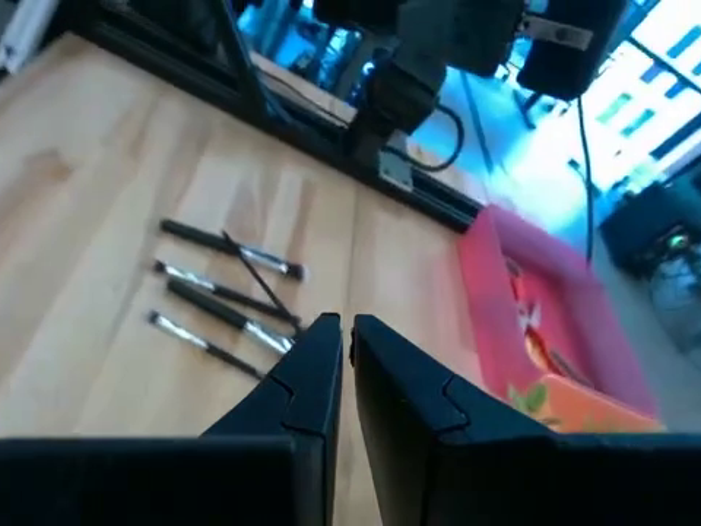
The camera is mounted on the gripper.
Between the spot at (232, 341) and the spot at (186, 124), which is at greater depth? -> spot at (186, 124)
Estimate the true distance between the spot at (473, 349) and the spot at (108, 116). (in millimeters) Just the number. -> 454
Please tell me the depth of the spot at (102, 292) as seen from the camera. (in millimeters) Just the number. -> 337
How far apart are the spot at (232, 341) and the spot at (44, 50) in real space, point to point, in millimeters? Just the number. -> 364
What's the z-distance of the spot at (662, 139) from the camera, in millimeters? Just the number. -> 3920
